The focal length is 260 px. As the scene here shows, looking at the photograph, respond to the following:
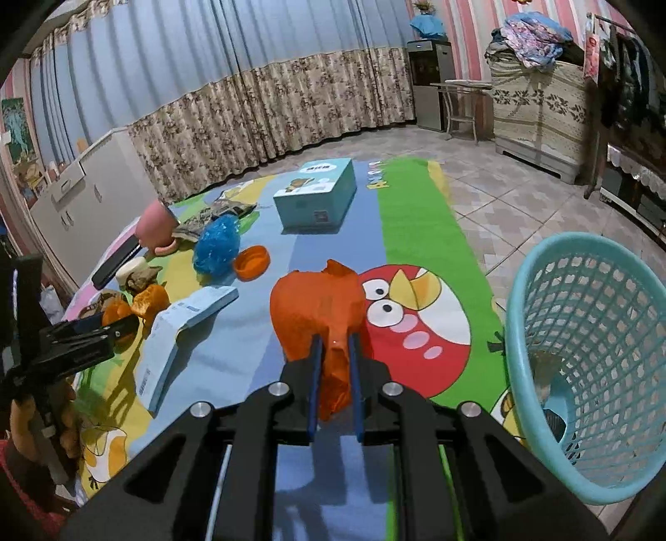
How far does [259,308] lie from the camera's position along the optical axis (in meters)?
0.21

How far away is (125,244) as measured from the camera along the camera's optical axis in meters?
0.40

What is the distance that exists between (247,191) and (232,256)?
0.711 feet

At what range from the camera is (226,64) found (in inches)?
58.87

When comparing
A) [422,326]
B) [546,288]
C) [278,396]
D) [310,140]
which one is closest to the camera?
[278,396]

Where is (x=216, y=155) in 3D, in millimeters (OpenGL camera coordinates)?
(-1057, 1061, -1958)

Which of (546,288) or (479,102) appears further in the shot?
(479,102)

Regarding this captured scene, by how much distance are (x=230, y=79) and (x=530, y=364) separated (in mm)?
2507

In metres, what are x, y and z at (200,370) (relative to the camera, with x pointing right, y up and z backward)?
(-0.108, -0.078, -0.176)

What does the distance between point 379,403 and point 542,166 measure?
206.5 centimetres

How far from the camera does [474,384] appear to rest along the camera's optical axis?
0.13 meters

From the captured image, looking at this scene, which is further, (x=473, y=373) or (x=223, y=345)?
(x=223, y=345)

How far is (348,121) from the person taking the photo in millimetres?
2320

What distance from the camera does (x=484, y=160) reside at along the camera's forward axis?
1499 millimetres

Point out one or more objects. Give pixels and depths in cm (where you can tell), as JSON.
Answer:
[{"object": "cartoon mat", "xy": [258, 350], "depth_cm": 18.3}, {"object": "teal basket", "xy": [591, 366]}]

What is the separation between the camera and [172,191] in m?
1.90

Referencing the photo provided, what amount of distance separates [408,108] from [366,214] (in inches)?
112.43

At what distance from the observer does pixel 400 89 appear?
2.21 metres
